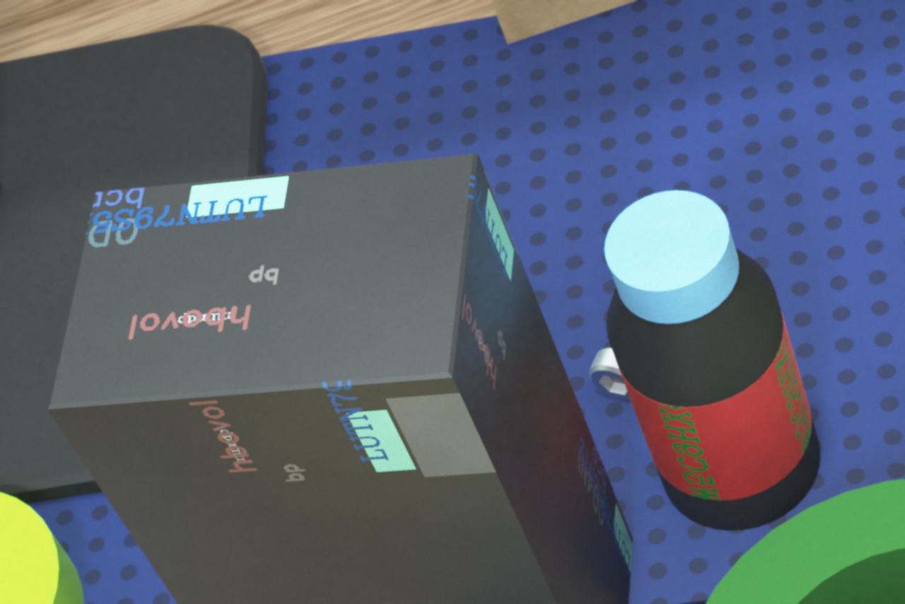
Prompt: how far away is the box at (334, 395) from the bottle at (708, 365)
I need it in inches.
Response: 4.8 inches

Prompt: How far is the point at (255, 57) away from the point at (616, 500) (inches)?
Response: 8.7 inches

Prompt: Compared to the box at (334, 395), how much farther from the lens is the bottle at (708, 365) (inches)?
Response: 3.4 inches

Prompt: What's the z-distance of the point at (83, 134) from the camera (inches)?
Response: 33.5 inches

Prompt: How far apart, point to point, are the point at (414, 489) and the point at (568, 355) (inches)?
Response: 6.7 inches

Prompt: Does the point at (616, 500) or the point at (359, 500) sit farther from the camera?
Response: The point at (616, 500)

